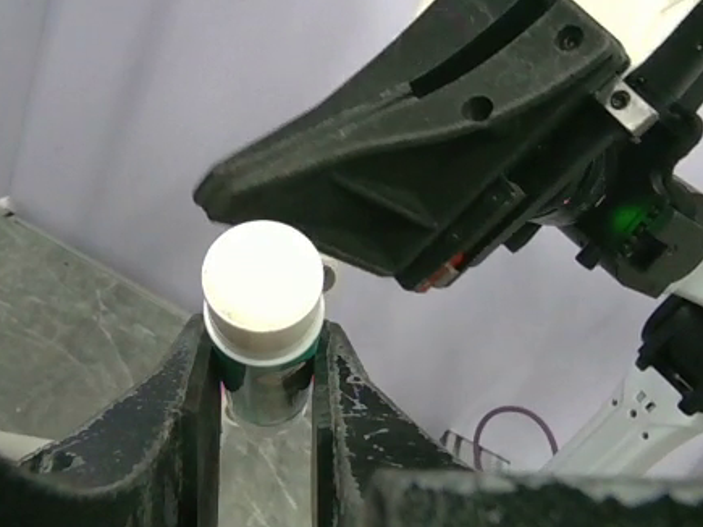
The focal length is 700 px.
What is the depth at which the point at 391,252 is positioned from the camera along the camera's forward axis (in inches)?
9.15

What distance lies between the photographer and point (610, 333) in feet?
2.801

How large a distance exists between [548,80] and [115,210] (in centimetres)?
85.0

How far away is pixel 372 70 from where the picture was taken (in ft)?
0.678

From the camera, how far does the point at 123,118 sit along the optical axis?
2.948ft

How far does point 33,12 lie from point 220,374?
874 millimetres

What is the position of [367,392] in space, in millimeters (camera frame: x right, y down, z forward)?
(2, 18, 101)

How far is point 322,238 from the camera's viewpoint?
211 mm

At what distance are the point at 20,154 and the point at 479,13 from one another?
2.980 feet

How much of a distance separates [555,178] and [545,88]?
0.040 metres

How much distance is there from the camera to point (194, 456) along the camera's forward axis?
0.077m

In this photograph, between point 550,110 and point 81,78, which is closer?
point 550,110

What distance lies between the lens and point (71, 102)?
0.906m

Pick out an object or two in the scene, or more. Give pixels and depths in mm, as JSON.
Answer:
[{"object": "cap", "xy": [260, 283], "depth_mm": 101}]

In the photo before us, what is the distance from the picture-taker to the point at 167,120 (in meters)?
0.884

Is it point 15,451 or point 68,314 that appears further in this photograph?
point 68,314

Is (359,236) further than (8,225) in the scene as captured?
No

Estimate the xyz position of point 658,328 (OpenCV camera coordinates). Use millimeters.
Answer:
(232, 49, 546)
